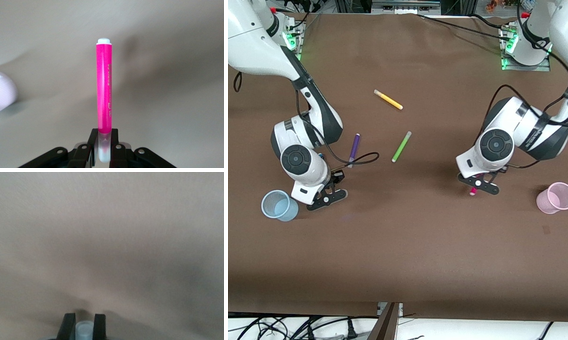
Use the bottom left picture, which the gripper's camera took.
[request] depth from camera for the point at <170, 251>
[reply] 160 millimetres.
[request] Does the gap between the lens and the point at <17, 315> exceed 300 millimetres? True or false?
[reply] False.
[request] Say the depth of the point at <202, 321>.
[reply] 173 millimetres.
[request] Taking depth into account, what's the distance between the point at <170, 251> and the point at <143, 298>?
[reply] 39 millimetres.
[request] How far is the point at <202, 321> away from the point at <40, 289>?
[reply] 120 millimetres.
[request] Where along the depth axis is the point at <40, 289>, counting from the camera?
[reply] 165 millimetres.
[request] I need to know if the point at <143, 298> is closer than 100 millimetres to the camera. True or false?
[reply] False.
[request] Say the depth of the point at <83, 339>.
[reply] 157 millimetres.
